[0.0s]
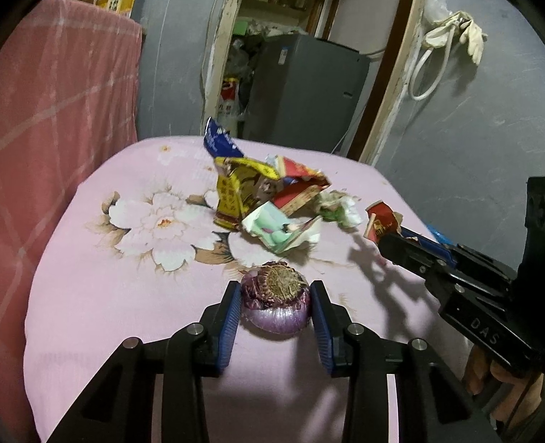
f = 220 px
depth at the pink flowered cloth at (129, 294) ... 11.4 centimeters
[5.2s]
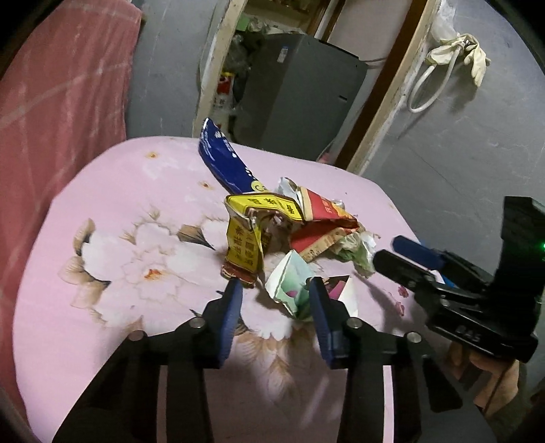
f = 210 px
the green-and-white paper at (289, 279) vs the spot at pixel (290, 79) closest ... The green-and-white paper at (289, 279)
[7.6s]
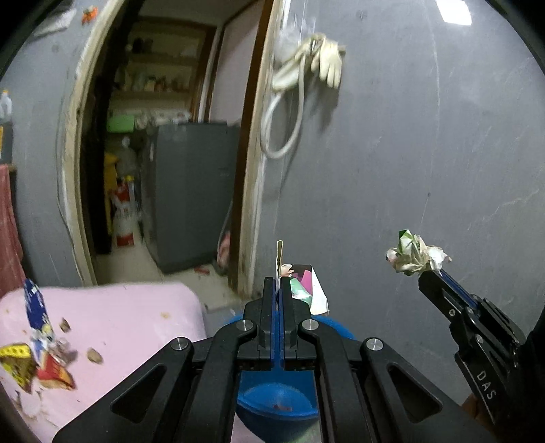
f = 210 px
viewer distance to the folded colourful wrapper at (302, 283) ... 13.8 centimeters
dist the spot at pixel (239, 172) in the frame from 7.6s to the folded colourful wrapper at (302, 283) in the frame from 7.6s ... 82.7 centimeters
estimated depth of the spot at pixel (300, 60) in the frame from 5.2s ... 73.8 centimeters
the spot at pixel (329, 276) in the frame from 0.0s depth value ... 15.6 centimeters
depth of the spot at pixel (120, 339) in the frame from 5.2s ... 7.8 centimeters
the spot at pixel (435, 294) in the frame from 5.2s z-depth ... 9.9 centimeters
